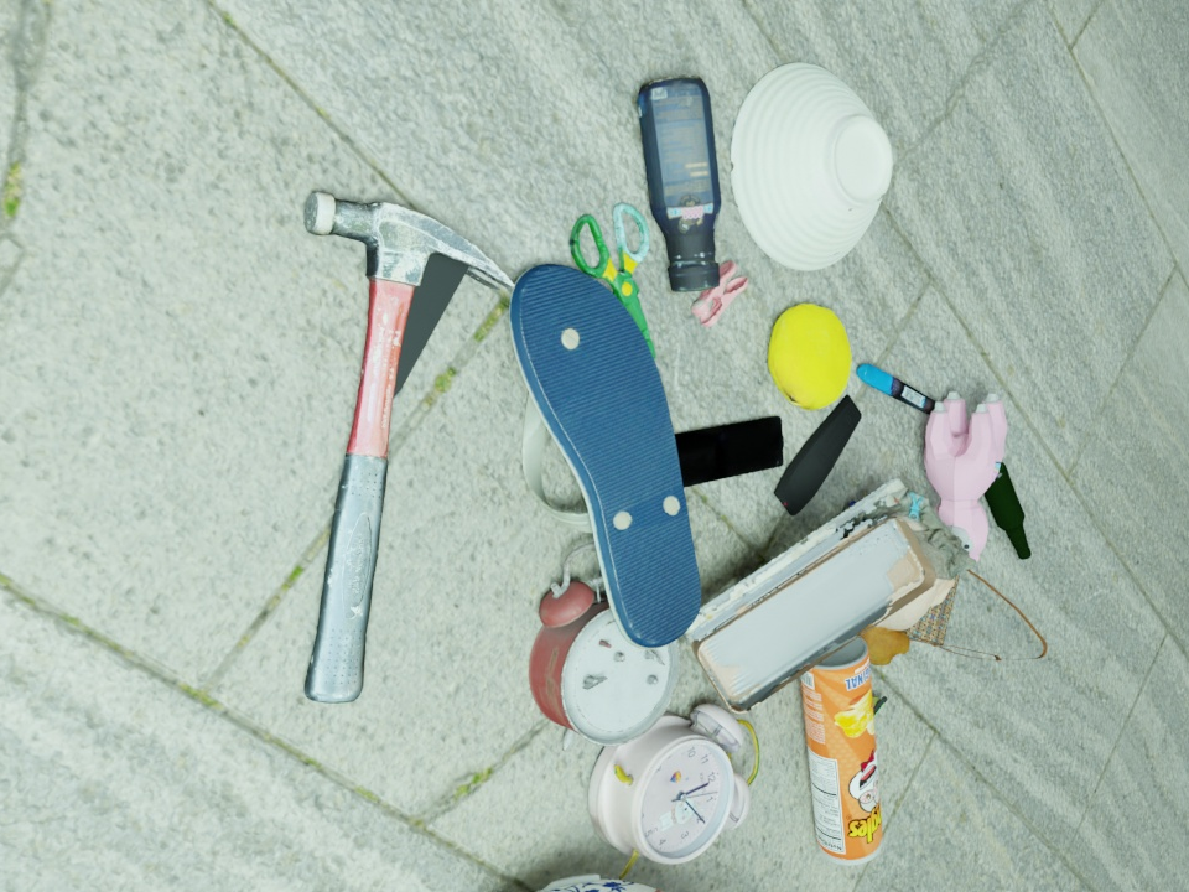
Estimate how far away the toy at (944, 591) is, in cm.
105.3
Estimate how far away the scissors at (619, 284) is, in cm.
88.3
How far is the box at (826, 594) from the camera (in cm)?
93.6
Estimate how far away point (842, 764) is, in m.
1.00
